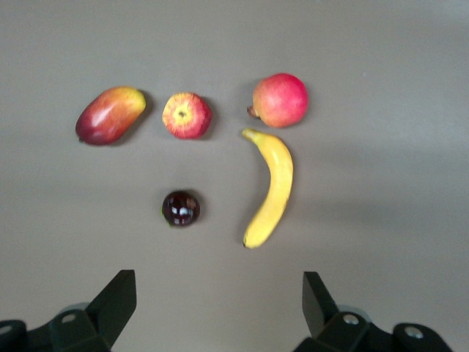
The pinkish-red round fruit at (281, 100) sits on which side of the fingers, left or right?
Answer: Going by the photo, right.
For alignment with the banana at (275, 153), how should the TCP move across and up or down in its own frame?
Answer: You'd move 6.8 cm right and 7.7 cm up.
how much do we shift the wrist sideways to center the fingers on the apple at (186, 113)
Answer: My estimate is 6.1 cm left.
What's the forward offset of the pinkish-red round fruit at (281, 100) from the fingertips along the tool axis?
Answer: About 22.9 cm along the axis.
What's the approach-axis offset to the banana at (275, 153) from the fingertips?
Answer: Approximately 27.1 cm.
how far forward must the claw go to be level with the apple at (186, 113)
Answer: 24.7 cm in the pointing direction.
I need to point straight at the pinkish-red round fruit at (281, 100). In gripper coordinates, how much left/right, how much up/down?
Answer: It's 6.9 cm right and 14.7 cm up.
